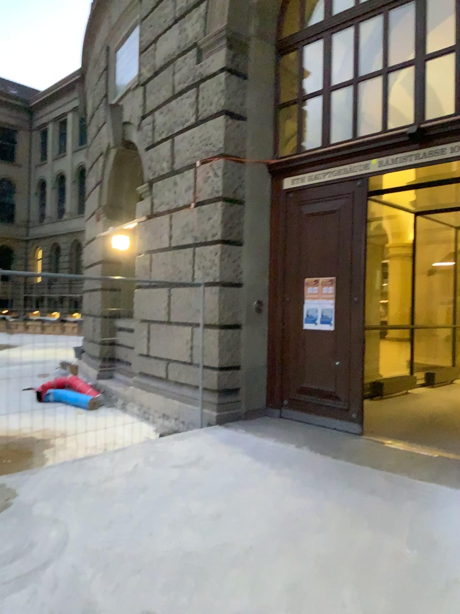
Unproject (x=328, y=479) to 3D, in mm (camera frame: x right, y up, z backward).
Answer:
(803, -1452, -4125)

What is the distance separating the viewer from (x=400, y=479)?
13.6 feet

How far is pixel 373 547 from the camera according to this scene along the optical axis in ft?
10.1

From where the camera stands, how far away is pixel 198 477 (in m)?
4.13

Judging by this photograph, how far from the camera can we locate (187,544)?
10.2 ft

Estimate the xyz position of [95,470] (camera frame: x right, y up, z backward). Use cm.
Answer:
(-110, -141, -422)

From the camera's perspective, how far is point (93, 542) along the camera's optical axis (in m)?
3.13

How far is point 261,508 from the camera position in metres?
3.60

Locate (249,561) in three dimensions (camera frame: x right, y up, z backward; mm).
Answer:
(114, -1473, -2877)

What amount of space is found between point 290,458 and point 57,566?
7.52ft

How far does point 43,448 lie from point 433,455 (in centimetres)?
358

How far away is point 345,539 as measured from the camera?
125 inches

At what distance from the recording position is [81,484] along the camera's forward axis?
3977mm

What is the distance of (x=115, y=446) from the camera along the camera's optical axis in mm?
4875
